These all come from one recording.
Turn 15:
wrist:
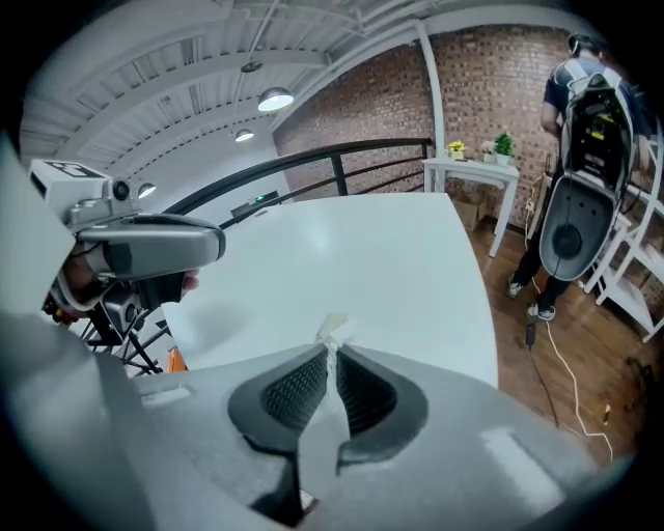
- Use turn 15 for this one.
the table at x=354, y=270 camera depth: 22.2 cm.
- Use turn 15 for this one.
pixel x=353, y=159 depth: 259.9 cm.
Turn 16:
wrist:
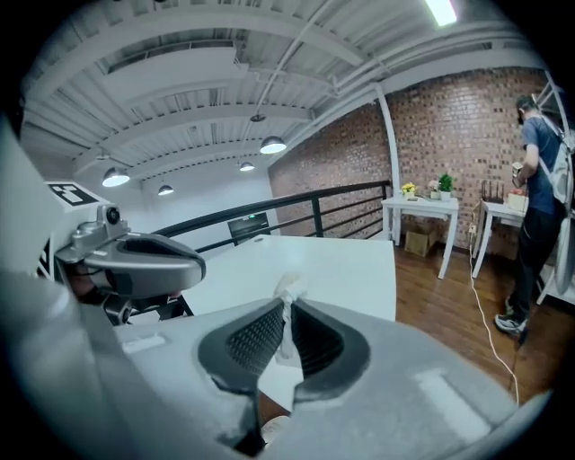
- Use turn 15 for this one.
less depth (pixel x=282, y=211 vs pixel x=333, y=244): Pixel x=333, y=244.
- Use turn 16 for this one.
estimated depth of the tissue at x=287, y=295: 9.9 cm.
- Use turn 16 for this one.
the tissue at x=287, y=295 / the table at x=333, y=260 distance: 39.7 cm.
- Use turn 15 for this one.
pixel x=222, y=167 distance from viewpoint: 367.8 cm.
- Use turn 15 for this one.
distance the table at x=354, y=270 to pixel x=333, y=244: 8.9 cm.
